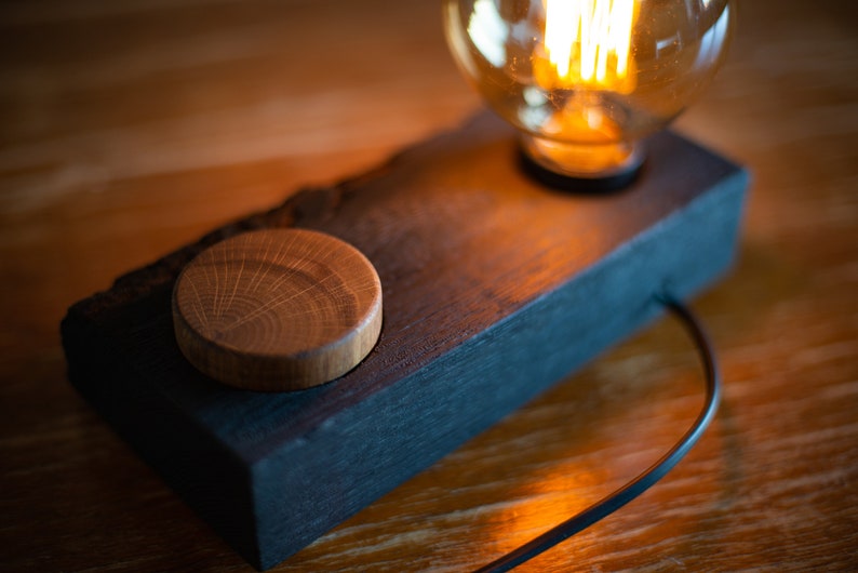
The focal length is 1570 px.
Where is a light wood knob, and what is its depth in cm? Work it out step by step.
Position in the image: (277, 309)
Edge pixels: (173, 318), (380, 303)
Apparent span = √((380 - 173)² + (318 - 303)²) = 208 px
Real span ≈ 6.1 cm
Depth = focal length × real span / apparent span = 1570 × 6.1 / 208 = 46.0 cm
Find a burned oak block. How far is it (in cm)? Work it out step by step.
Position in the image: (440, 332)
Edge pixels: (132, 445), (742, 175)
Apparent span = √((742 - 132)² + (445 - 175)²) = 667 px
Real span ≈ 21.0 cm
Depth = focal length × real span / apparent span = 1570 × 21.0 / 667 = 49.4 cm
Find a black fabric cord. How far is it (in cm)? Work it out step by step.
Position in the image: (647, 474)
Edge pixels: (500, 571), (714, 357)
Apparent span = √((714 - 500)² + (571 - 357)²) = 303 px
Real span ≈ 9.2 cm
Depth = focal length × real span / apparent span = 1570 × 9.2 / 303 = 47.7 cm
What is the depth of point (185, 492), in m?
0.475
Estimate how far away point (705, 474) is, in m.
0.495
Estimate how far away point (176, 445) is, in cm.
46.4
